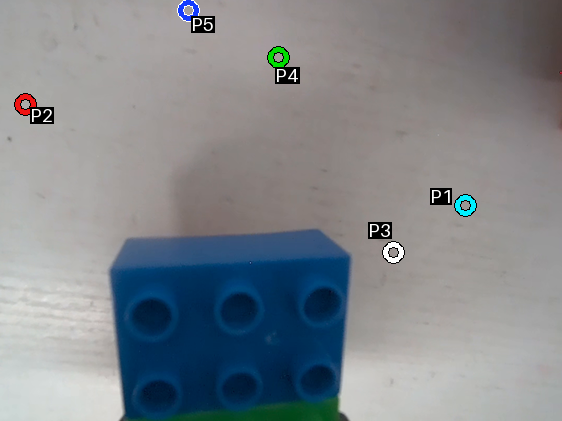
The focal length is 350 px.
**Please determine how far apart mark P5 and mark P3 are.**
80 mm

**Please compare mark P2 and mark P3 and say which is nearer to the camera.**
mark P2

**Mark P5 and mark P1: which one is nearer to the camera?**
mark P5

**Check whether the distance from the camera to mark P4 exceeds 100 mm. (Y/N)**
N

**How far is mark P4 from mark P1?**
67 mm

